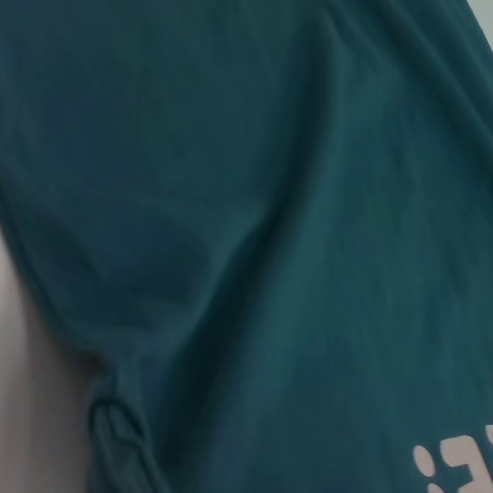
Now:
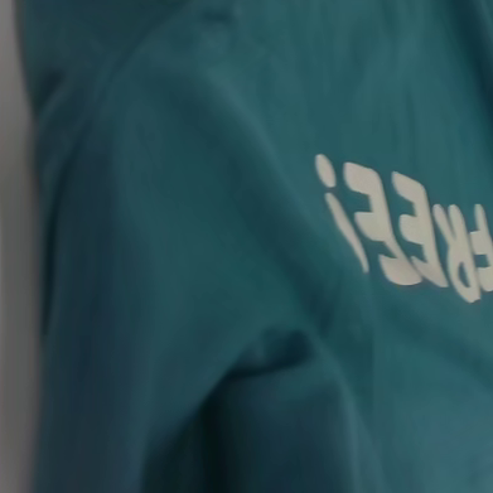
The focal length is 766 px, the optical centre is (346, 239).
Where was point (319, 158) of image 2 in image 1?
[416, 450]
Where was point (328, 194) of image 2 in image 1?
[430, 485]
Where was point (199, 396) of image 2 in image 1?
out of view
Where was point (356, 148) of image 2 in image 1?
[445, 417]
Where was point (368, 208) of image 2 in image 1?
[469, 478]
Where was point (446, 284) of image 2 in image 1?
out of view
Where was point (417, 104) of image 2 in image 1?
out of view
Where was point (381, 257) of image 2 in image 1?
out of view
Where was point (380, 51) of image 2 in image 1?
[451, 309]
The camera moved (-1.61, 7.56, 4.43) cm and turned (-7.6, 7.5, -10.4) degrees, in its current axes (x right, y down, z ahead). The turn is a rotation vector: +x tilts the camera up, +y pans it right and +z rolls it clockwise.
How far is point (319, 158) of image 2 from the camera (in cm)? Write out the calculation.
In image 1: (416, 450)
Lens distortion: small
Corrected for the turn = (416, 450) rotated by (7.6, -7.5, 10.4) degrees = (286, 344)
Parallax in y = 344 − 158 = 186 px
Pixels from centre = 344 − 239 = 105 px
Depth = (focal length × move down − pixels from centre × move ahead) ÷ parallax = (766 × 7.56 − 105 × 4.43) ÷ 186 = (5790.96 − 465.15) ÷ 186 = 5325.81 ÷ 186 = 28.6 cm
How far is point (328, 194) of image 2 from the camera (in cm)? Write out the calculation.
In image 1: (430, 485)
Lens distortion: small
Corrected for the turn = (430, 485) rotated by (7.6, -7.5, 10.4) degrees = (294, 379)
Parallax in y = 379 − 194 = 185 px
Pixels from centre = 379 − 239 = 140 px
Depth = (focal length × move down − pixels from centre × move ahead) ÷ parallax = (766 × 7.56 − 140 × 4.43) ÷ 185 = (5790.96 − 620.2) ÷ 185 = 5170.76 ÷ 185 = 28.0 cm
